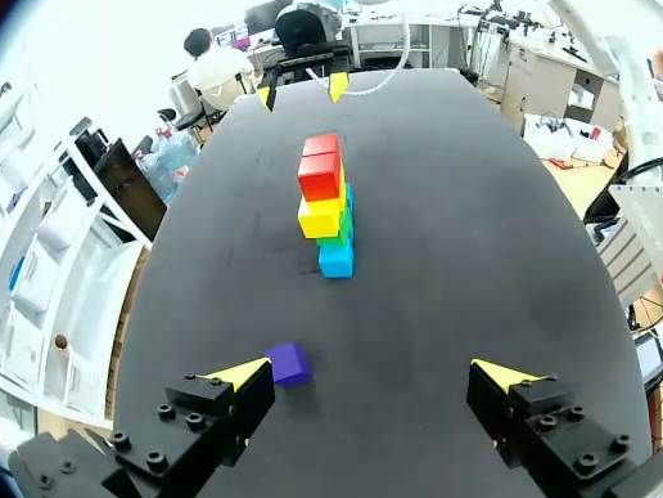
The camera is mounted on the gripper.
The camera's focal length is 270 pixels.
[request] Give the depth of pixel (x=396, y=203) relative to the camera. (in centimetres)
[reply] Depth: 33.9 centimetres.
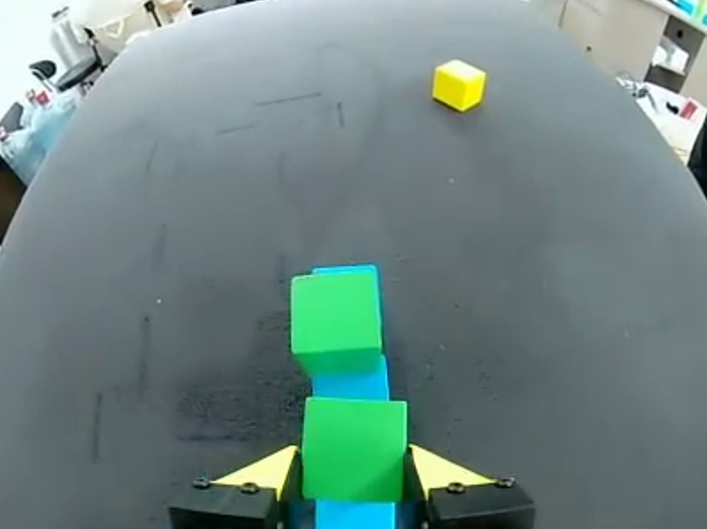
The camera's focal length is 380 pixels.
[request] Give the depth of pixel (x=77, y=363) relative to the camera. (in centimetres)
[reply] Depth: 18.3 centimetres.
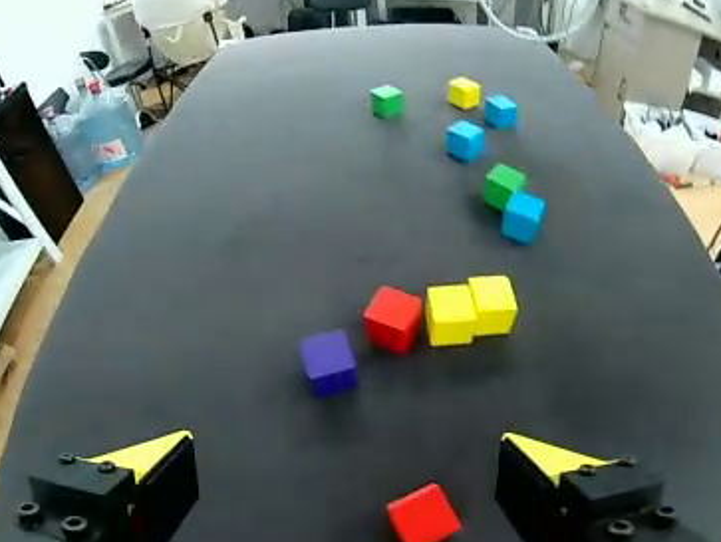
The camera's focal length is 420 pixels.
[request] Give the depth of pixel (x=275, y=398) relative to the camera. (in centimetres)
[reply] Depth: 27.5 centimetres.
